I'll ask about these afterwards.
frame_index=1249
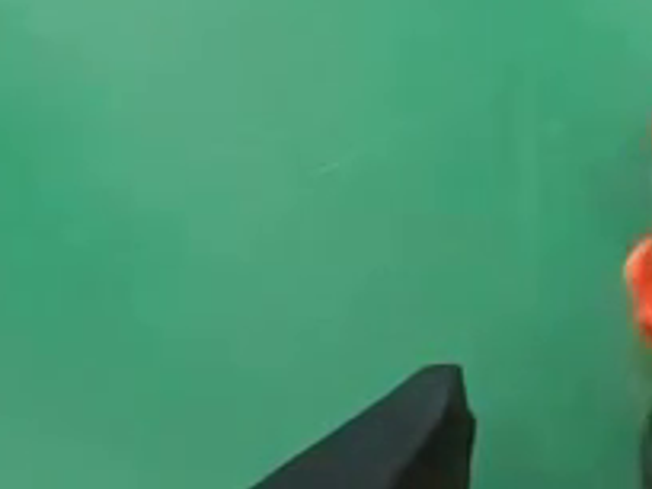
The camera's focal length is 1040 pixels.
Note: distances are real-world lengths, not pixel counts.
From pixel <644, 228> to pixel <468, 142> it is 2.9 centimetres.
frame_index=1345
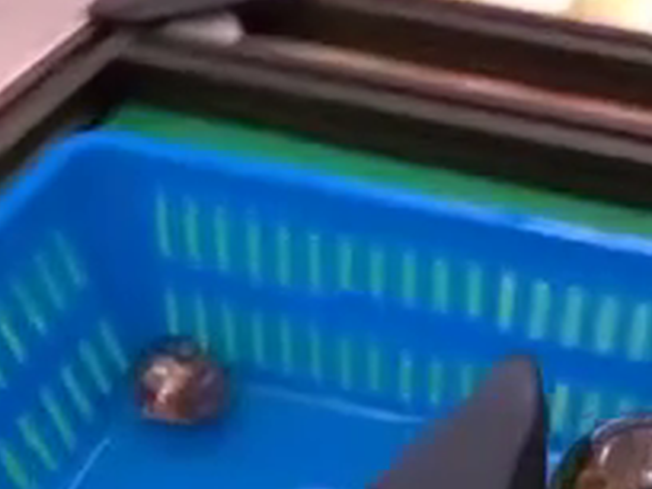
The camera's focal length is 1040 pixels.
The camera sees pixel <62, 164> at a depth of 22.1 centimetres.
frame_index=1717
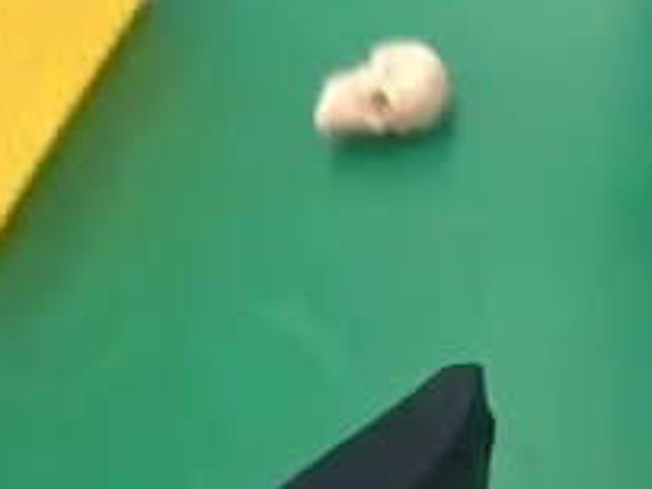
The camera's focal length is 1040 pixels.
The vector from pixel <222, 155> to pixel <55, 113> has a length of 4.8 centimetres.
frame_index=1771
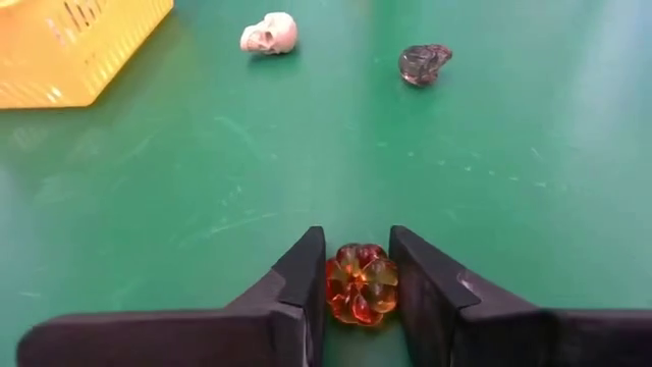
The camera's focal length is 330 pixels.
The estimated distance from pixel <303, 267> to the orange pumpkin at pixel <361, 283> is 2.4 centimetres.
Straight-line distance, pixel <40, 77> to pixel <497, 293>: 21.6 centimetres.
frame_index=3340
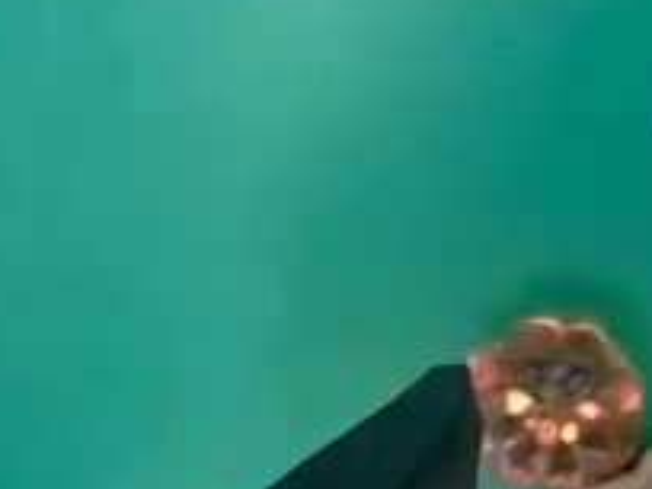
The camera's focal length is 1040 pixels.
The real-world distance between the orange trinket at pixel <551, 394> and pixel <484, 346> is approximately 1.2 centimetres.
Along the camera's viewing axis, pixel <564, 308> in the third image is 22.3 centimetres out.
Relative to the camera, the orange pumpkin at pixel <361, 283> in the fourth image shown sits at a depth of 9.3 centimetres.
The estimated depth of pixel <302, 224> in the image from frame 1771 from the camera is 11.7 centimetres.
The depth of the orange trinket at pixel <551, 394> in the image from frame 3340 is 12.8 centimetres.
